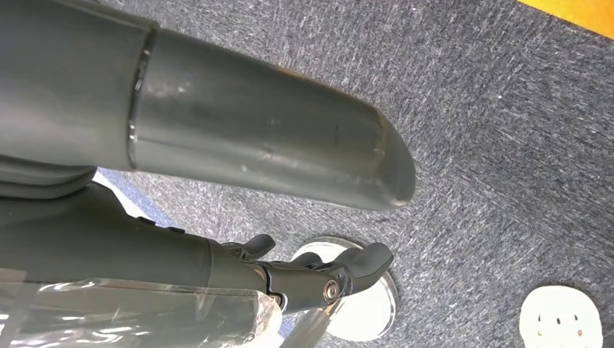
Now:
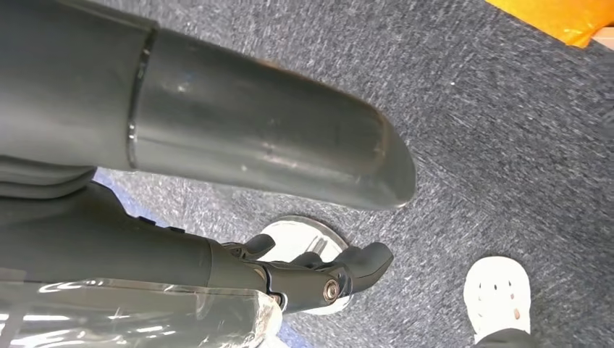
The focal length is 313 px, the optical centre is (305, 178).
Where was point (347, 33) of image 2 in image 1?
[383, 50]
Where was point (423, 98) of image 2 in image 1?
[467, 114]
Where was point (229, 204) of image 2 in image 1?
[263, 224]
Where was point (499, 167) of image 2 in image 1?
[556, 186]
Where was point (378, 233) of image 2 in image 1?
[418, 256]
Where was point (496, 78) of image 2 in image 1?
[550, 89]
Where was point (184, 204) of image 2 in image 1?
[219, 224]
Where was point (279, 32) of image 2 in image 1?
[313, 52]
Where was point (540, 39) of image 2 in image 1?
[603, 45]
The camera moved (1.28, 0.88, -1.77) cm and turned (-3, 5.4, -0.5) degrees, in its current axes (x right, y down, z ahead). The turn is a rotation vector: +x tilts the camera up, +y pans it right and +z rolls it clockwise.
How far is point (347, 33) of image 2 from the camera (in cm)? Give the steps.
Same point in image 1: (383, 50)
Lens distortion: small
Without the rotation = (383, 50) rotated by (3, -5.4, 0.5) degrees = (355, 34)
Shift in x = 355 - 347 = 8 px, too small to triangulate
Depth by eye ≈ 61.4 cm
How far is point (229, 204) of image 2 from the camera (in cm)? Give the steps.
Same point in image 1: (263, 224)
Lens distortion: small
Without the rotation = (263, 224) rotated by (3, -5.4, 0.5) degrees = (233, 208)
Shift in x = 233 - 229 = 4 px, too small to triangulate
Depth by eye ≈ 95.0 cm
